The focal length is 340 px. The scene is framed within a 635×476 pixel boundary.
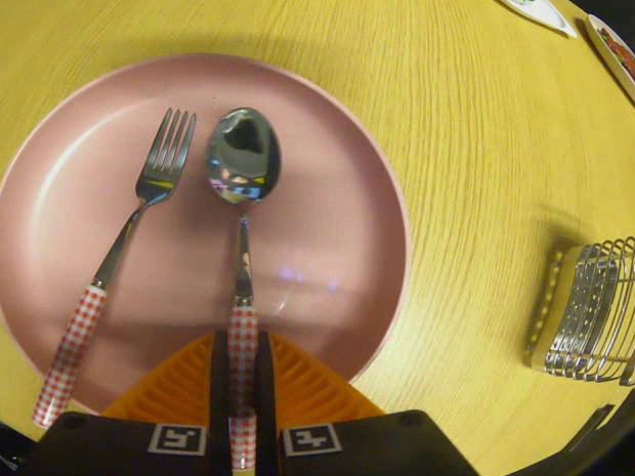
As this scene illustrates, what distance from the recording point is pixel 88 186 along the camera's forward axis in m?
0.147

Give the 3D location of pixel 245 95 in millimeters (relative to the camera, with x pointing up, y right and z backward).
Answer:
(88, -36, -164)

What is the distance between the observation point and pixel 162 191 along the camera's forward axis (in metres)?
0.154

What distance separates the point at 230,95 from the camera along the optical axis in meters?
0.163

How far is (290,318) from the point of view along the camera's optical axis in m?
0.158

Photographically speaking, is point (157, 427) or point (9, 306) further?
point (9, 306)

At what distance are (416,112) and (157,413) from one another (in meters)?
0.214

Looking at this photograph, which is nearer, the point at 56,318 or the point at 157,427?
the point at 157,427

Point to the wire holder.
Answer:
(611,302)

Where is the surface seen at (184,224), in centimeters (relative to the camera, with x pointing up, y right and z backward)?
(0.7, -6.5, -15.7)

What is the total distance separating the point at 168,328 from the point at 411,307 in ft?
0.411

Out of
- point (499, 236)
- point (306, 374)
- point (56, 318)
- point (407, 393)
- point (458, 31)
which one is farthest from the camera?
point (458, 31)

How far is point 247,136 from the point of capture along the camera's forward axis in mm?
143

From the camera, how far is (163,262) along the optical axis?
0.153 metres

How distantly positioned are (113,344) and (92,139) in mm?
130

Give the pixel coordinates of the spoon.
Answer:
(243, 165)

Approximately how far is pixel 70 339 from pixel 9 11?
0.387 meters

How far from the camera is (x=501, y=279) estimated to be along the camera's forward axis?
0.605ft

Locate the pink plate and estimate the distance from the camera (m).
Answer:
[74,206], 0.144 m

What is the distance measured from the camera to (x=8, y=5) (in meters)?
0.151

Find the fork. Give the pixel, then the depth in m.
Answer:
[115,257], 0.144 m

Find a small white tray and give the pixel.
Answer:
(545, 11)
